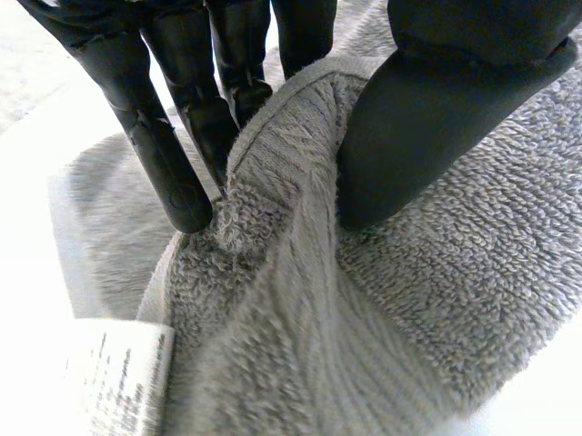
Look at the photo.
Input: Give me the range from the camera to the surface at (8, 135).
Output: 476 mm
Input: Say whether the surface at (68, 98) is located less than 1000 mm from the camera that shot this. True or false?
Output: true
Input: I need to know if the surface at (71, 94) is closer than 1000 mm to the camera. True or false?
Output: true
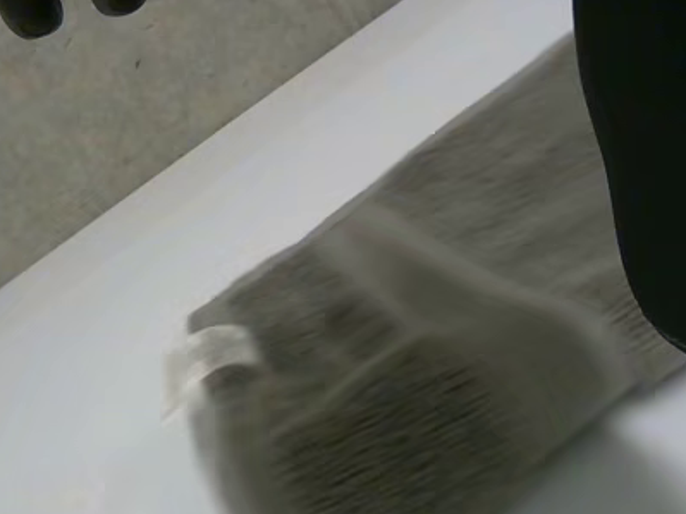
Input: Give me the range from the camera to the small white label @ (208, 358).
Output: 336 mm
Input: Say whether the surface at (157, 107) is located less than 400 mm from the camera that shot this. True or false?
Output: false
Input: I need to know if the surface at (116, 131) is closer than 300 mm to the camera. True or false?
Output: false
